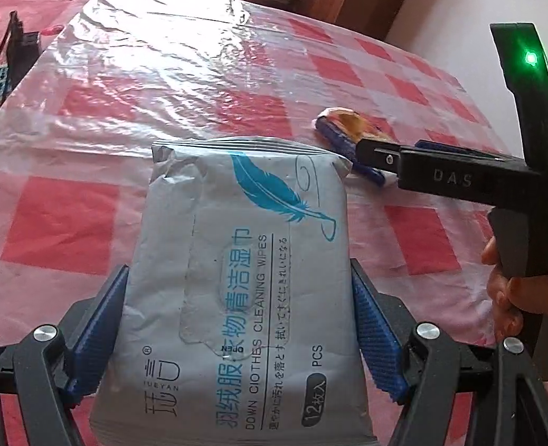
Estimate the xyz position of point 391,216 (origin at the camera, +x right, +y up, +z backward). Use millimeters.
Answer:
(83, 3, -219)

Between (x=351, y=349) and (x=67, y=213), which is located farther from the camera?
(x=67, y=213)

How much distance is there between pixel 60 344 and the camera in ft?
0.217

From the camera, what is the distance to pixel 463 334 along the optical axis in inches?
7.01

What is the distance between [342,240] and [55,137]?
0.175 metres

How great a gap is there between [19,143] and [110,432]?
0.567 ft

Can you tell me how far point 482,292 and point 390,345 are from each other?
0.596 feet

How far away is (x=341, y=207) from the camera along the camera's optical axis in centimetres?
12.3

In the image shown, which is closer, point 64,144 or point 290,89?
point 64,144

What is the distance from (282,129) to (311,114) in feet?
0.134

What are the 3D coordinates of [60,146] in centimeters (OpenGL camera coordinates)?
(-12.8, 4.3, -16.1)

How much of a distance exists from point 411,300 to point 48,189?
21.7cm

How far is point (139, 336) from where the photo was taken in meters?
0.089

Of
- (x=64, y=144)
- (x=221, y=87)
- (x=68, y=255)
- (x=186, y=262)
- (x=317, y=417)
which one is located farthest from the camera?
(x=221, y=87)

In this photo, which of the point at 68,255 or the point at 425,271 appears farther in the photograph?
the point at 425,271

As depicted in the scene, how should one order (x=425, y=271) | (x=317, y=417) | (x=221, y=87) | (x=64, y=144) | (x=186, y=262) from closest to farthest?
(x=317, y=417) < (x=186, y=262) < (x=64, y=144) < (x=425, y=271) < (x=221, y=87)

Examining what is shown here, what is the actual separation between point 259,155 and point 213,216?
0.108 feet

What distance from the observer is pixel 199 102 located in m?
0.225

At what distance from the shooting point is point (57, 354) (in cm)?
6.4

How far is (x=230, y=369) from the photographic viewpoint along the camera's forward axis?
88 millimetres

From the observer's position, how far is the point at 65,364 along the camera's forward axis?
6.3 centimetres

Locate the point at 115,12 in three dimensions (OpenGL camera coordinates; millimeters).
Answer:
(-177, 238, -280)

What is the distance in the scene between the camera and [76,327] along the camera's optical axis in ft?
0.241
